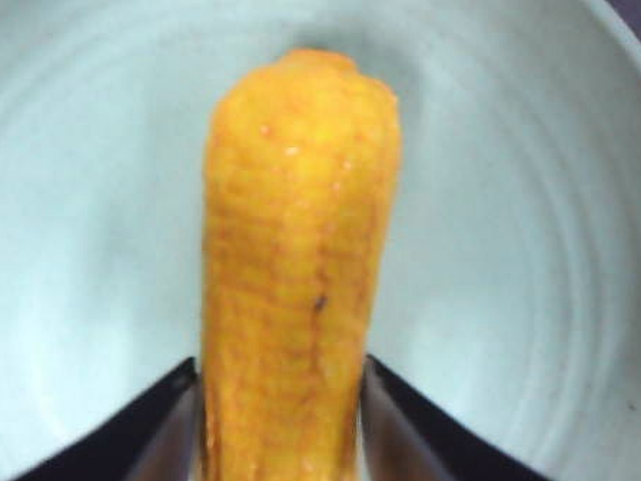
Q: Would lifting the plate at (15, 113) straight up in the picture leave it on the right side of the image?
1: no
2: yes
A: 1: no
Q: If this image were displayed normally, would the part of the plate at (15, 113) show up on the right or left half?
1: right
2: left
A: 2: left
